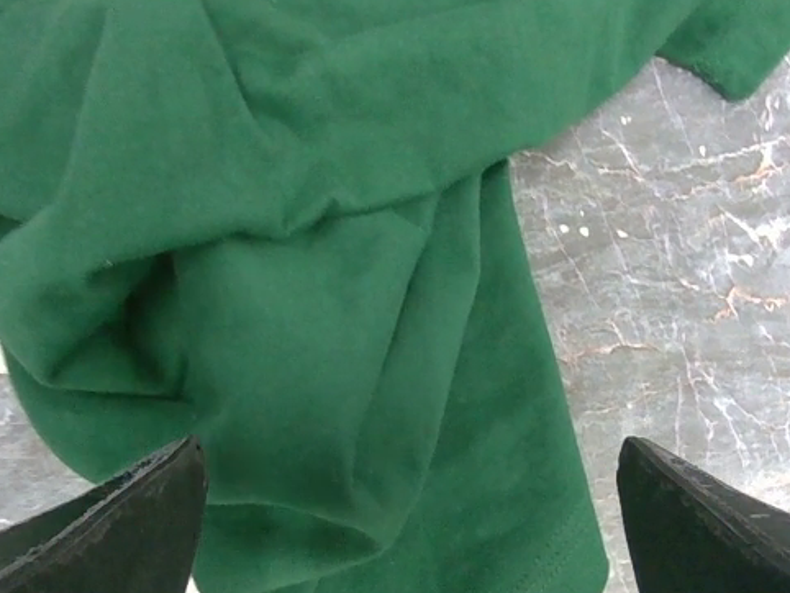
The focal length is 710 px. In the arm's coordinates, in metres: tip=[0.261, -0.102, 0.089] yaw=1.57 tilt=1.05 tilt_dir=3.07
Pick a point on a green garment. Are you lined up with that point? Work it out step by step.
Green garment: pixel (199, 151)
Spot straight below the gripper: (397, 464)
Offset right in the image ≈ -0.049 m
Offset up in the image ≈ 0.072 m
Image right, in the arm's axes = (cos(yaw), sin(yaw)) = (cos(1.57), sin(1.57)) = (0.001, 1.000)
Image up, in the arm's axes = (-sin(yaw), cos(yaw)) = (-1.000, 0.001)
Move = offset right × image right + offset up × image up = -0.049 × (0.001, 1.000) + 0.072 × (-1.000, 0.001) = (-0.072, -0.049) m
New position = tip + move = (0.261, -0.102) + (-0.072, -0.049) = (0.189, -0.151) m
Distance to move = √((-0.072)² + (-0.049)²) = 0.087 m
Lined up (within 0.02 m)? 0.087 ≥ 0.02, so no
